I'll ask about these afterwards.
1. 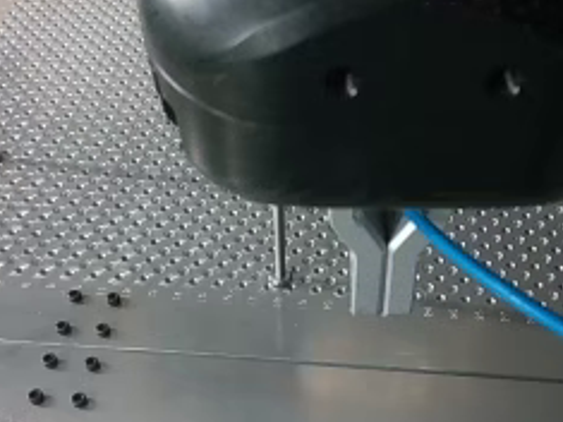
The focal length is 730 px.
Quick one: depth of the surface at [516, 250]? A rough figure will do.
24 inches

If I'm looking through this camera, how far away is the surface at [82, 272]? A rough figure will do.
24 inches

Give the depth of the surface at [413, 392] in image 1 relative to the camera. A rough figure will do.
20 inches

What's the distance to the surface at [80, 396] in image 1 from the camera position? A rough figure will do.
20 inches

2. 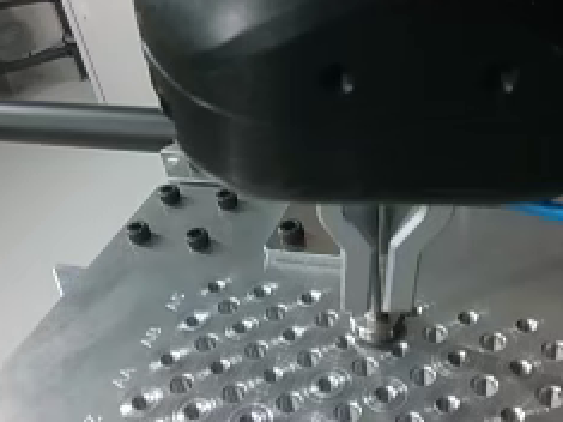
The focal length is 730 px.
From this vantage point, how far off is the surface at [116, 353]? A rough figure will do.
11 inches

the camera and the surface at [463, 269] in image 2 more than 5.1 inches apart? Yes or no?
yes

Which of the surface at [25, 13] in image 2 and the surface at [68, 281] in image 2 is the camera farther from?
the surface at [25, 13] in image 2

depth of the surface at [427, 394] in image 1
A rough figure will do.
20 inches

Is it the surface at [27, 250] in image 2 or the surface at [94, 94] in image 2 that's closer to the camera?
the surface at [27, 250] in image 2

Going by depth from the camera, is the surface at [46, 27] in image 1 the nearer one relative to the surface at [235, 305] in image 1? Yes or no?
no

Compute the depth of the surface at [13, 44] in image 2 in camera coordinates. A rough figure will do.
90 inches

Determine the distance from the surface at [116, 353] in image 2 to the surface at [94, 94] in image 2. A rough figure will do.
78 inches

